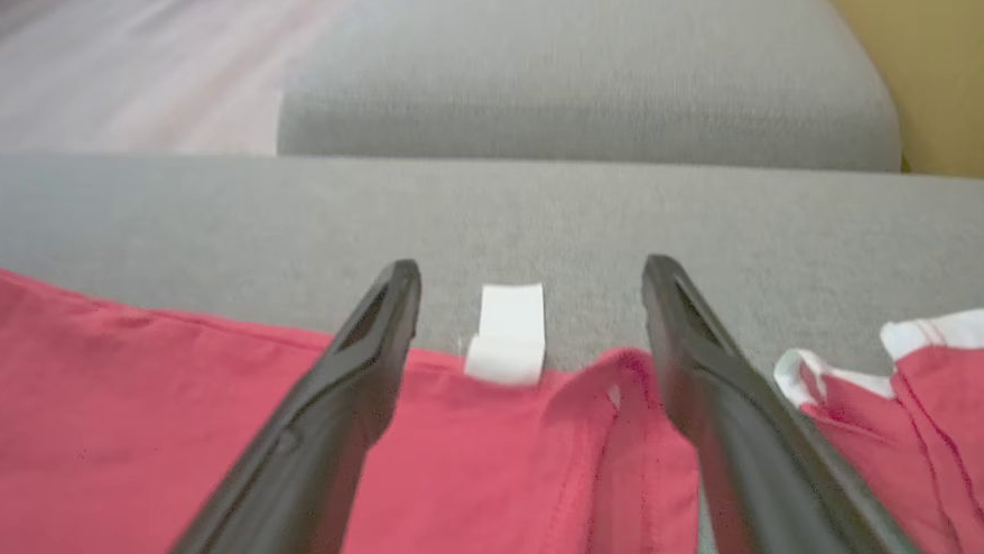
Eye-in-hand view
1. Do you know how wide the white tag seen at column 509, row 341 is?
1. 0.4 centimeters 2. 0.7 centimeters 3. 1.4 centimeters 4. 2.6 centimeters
4.
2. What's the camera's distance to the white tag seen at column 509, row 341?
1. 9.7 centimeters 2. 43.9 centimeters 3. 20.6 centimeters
3.
